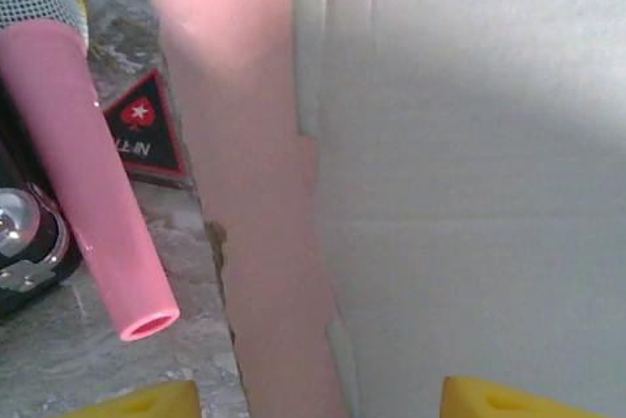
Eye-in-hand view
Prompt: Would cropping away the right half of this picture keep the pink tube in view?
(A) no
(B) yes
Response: B

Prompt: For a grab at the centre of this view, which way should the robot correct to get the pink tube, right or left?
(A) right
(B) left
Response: B

